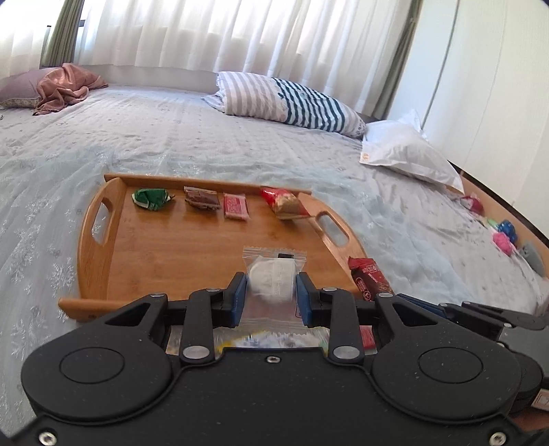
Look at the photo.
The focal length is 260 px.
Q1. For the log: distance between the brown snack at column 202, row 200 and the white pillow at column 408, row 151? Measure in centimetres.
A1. ~92.4 centimetres

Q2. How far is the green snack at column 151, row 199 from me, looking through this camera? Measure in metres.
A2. Its depth is about 0.321 metres.

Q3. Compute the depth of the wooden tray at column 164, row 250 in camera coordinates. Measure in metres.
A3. 0.276 metres or so.

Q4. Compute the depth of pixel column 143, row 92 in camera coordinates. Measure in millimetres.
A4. 1120 millimetres.

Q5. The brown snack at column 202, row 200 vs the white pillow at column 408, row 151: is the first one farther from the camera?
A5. nope

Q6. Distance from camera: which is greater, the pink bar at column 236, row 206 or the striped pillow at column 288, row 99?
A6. Probably the striped pillow.

